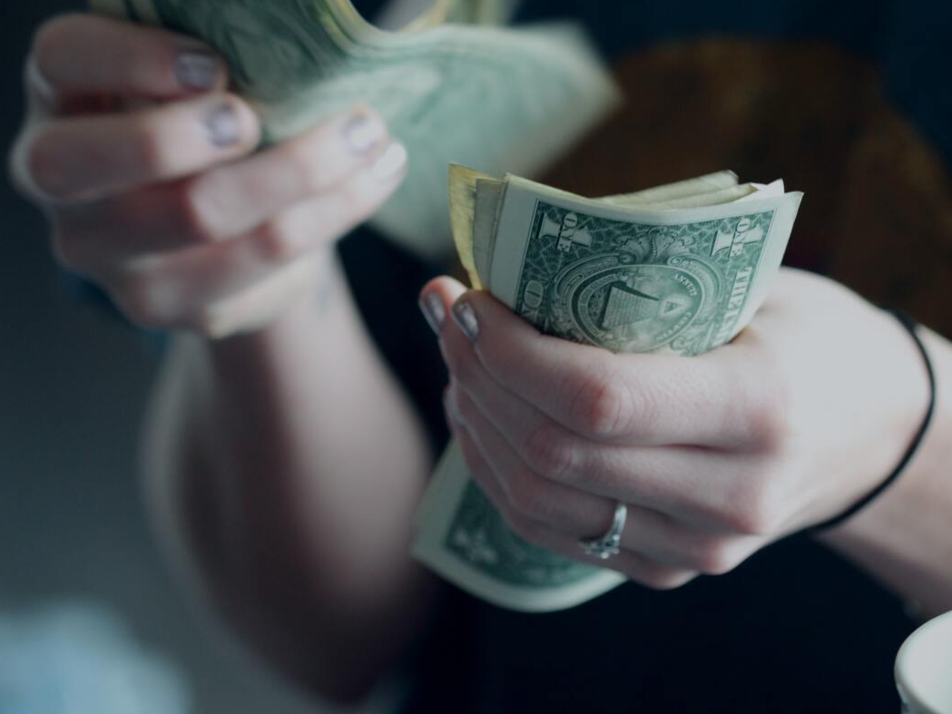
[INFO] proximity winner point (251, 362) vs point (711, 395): point (711, 395)
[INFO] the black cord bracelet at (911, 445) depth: 53.8cm
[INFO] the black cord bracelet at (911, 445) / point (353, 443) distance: 25.4cm
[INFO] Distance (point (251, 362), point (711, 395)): 23.4cm
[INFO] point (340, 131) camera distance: 58.4cm
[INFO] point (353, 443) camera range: 73.4cm
